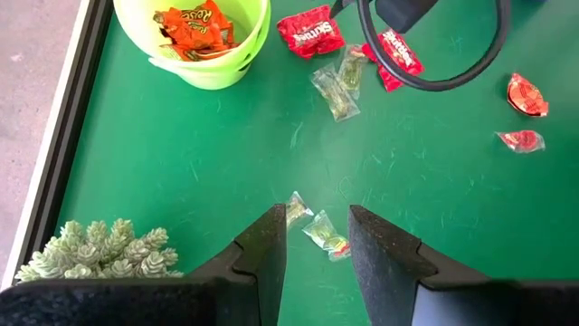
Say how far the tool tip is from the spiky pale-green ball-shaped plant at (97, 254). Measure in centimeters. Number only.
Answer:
24.1
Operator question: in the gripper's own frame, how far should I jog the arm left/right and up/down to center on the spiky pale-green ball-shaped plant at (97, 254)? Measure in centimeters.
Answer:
18.3 to the left; 10.5 down
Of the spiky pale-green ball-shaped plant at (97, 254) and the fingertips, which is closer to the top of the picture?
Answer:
the fingertips
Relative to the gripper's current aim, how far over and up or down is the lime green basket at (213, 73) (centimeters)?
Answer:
9.4 to the left; 4.1 up
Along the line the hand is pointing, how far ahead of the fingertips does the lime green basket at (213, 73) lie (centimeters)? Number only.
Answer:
22.9
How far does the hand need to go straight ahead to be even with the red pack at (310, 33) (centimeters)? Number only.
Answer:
34.0
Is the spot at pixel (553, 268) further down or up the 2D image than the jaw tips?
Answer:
down
